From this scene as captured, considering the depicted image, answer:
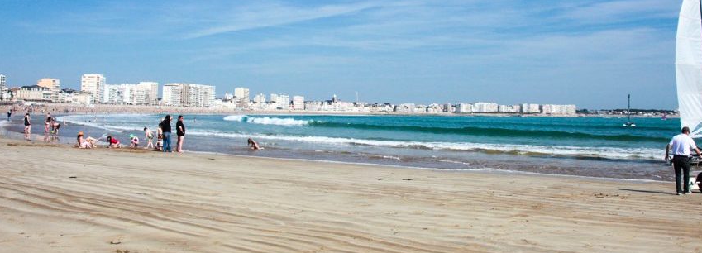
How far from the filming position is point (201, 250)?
4679 millimetres

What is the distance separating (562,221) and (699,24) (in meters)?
11.1

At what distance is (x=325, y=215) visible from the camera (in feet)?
21.9

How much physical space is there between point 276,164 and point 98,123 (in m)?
50.7

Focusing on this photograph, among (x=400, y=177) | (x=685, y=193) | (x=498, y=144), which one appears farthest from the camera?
(x=498, y=144)

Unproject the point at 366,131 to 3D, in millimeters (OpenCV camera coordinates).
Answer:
(1499, 505, 51717)

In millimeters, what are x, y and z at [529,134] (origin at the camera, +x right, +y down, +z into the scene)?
(15444, 677, 47006)

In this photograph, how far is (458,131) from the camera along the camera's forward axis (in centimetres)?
5527

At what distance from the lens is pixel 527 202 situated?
8708 millimetres

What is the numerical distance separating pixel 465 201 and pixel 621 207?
2.43m

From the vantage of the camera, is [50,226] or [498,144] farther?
[498,144]

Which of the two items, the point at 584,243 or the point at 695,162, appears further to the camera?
the point at 695,162

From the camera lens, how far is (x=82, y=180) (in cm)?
903

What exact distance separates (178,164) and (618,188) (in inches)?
411

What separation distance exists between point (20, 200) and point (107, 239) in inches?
103

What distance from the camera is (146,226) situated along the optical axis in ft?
18.2

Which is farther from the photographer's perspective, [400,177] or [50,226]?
[400,177]

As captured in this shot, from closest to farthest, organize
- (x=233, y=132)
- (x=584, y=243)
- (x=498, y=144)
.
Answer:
1. (x=584, y=243)
2. (x=498, y=144)
3. (x=233, y=132)

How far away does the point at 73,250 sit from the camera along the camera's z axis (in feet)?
14.8

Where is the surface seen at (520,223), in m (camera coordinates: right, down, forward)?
(2.05, 1.17, 6.60)

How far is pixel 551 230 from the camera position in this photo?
20.4 ft

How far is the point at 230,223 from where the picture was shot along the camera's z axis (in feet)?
19.3

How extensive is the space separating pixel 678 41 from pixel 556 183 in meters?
6.00
